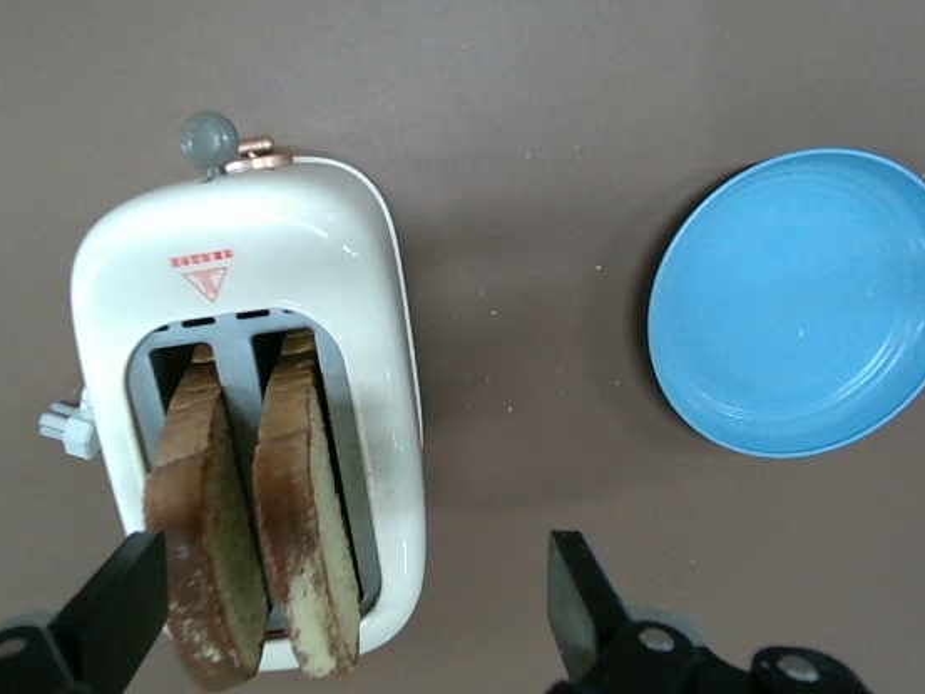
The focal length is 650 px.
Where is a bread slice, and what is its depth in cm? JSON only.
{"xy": [300, 514], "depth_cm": 20.6}
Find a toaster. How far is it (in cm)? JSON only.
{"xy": [251, 251], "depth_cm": 24.4}
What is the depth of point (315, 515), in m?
0.21
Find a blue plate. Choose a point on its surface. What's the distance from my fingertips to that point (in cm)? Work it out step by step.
Where the fingertips would meet: at (359, 544), depth ≈ 16.4 cm
Blue plate: at (790, 308), depth ≈ 41.9 cm
Ahead = object depth − fingertip depth = 41.9 − 16.4 = 25.5 cm
Right of the fingertips ≈ 26.4 cm
Down from the fingertips ≈ -5.6 cm
Total distance = √(ahead² + right² + down²) = √(25.5² + 26.4² + (-5.6)²) = 37.1 cm
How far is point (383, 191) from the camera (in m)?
0.40
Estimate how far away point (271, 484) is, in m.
0.21
